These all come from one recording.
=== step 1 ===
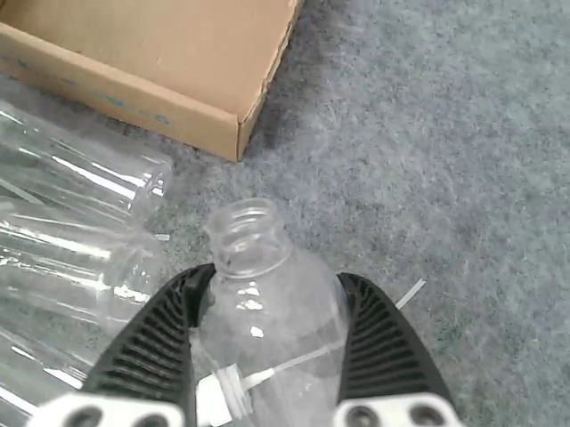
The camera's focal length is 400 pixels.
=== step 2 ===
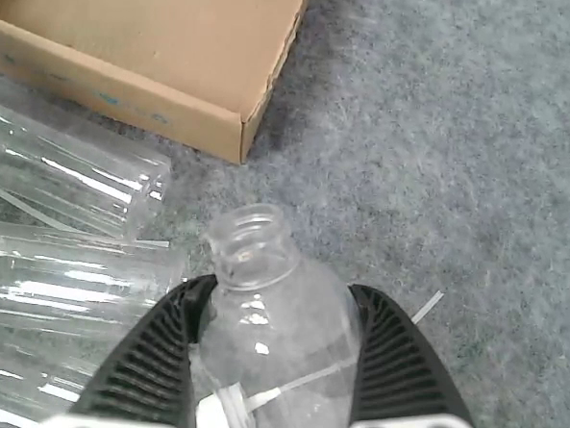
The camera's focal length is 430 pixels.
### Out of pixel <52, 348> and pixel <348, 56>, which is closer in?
pixel <52, 348>

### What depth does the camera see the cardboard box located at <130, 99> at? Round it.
Maybe 19 centimeters.

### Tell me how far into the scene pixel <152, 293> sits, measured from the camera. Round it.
21 centimeters.

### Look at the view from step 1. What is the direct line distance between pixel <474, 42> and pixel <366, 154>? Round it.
I get 10 centimeters.

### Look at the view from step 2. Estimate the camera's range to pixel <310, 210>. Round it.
I'd say 22 centimeters.

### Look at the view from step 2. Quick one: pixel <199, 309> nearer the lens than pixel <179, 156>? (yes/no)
yes

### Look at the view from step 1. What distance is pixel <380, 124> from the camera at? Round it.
It's about 23 centimeters away.

